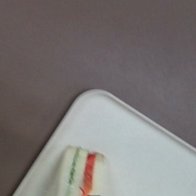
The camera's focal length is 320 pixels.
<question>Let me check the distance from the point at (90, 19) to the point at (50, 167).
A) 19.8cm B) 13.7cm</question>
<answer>A)</answer>
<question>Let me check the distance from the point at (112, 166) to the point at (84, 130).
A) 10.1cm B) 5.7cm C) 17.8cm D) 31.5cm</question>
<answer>B)</answer>
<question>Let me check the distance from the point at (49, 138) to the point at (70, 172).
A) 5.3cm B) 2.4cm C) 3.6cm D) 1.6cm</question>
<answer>A)</answer>
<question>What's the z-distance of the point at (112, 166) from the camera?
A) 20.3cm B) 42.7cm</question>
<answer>B)</answer>
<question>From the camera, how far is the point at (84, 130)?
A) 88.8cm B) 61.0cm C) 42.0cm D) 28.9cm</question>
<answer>C)</answer>
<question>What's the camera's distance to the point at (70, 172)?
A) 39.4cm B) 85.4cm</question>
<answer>A)</answer>
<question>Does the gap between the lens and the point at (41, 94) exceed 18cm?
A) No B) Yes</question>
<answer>B)</answer>
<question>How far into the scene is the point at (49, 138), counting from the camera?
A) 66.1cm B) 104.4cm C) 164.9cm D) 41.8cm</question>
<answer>D)</answer>
